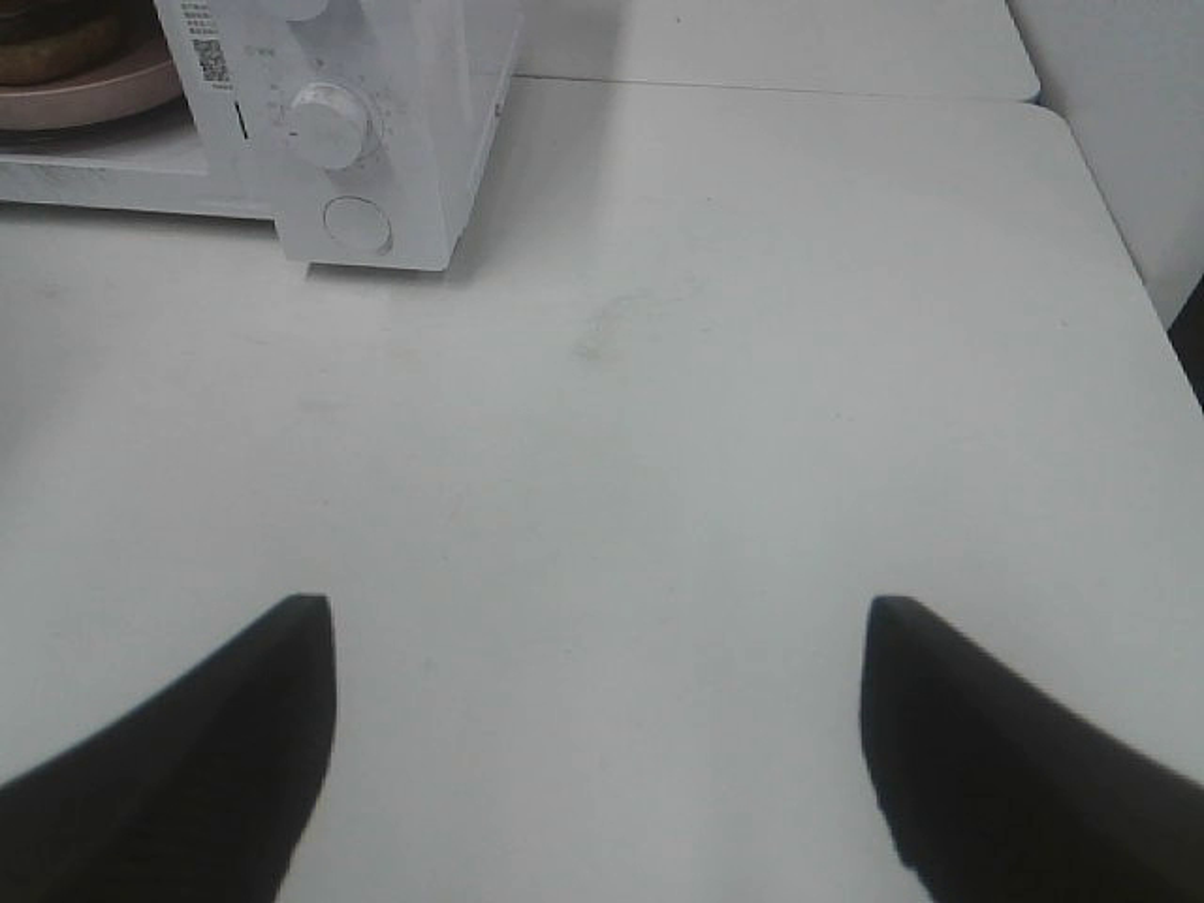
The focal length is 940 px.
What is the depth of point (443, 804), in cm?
34.1
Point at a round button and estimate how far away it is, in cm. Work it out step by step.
Pixel: (328, 117)
Opposite edges: (329, 83), (329, 168)
Size in pixels = 168 − 83 = 85 px
Real size ≈ 3.9 cm
Depth = focal length × real size / size in pixels = 940 × 3.9 / 85 = 43.1 cm
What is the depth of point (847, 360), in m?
0.500
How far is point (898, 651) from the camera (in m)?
0.109
